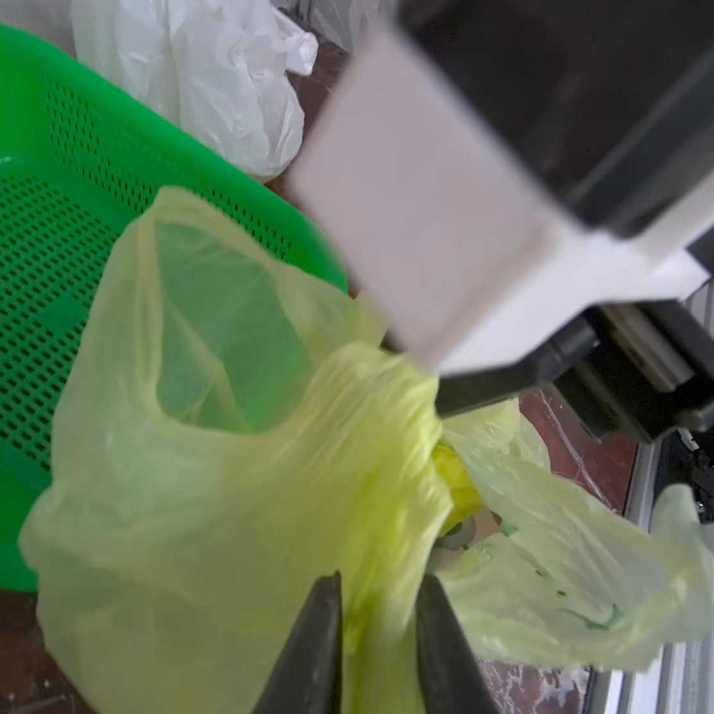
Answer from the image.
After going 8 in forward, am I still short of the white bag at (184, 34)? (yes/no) Yes
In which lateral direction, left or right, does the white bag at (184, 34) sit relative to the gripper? Left
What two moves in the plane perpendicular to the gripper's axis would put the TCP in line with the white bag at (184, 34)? Left: 5.8 in, up: 5.6 in
